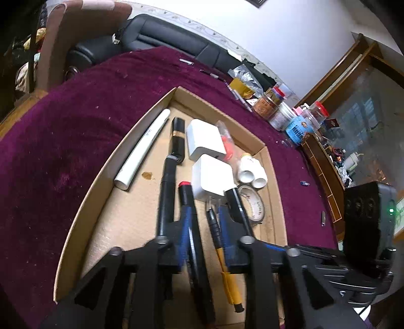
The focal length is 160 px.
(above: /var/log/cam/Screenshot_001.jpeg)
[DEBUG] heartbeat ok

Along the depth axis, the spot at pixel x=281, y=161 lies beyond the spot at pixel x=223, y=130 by 16.5 centimeters.
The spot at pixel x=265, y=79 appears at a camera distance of 136.6 centimeters.
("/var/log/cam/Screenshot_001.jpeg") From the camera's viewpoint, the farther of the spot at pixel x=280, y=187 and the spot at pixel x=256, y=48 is the spot at pixel x=256, y=48.
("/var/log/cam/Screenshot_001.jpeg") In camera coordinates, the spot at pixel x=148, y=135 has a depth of 16.2 centimeters.
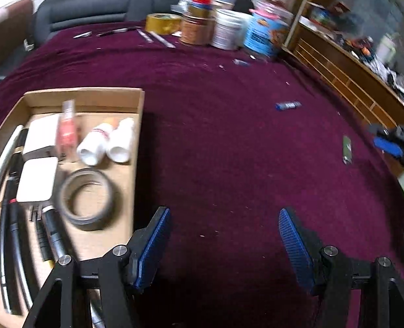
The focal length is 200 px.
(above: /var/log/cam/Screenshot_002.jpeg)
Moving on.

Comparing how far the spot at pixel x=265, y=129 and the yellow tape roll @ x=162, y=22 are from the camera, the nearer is the spot at pixel x=265, y=129.
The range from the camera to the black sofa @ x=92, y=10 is 91.5 centimeters.
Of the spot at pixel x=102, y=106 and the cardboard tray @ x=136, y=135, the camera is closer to the cardboard tray @ x=136, y=135.
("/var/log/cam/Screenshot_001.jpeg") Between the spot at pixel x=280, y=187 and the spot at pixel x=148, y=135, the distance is 27.8 centimeters.
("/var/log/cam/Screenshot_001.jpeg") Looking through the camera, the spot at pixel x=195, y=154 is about 18.6 centimeters away.
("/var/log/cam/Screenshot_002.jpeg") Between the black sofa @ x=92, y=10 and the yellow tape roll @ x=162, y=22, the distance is 102.9 centimeters.
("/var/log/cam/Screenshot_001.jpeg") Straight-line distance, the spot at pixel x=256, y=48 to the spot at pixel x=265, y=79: 37.8 centimeters.
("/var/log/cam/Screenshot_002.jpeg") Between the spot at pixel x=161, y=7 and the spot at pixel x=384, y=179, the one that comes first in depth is the spot at pixel x=384, y=179.
